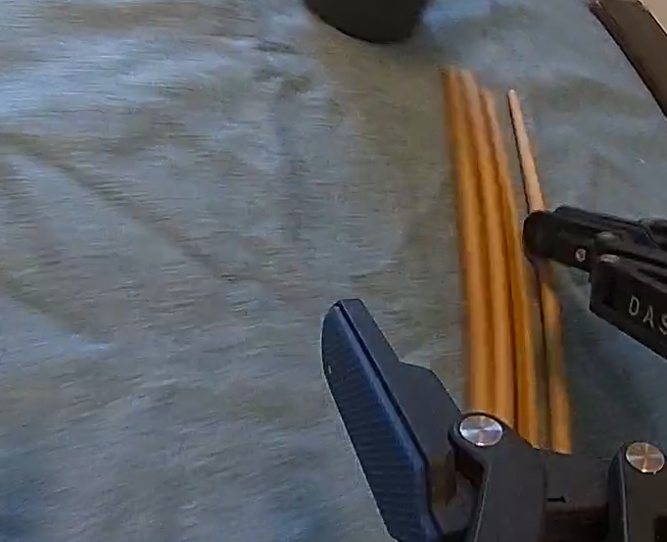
which nearer the surface at <277, 511> or the surface at <197, 22>: The surface at <277, 511>
nearer of the surface at <487, 249> and the surface at <518, 23>: The surface at <487, 249>
the surface at <17, 110> depth value: 204 millimeters
the surface at <518, 23> ↔ the surface at <228, 337> distance: 295 millimeters
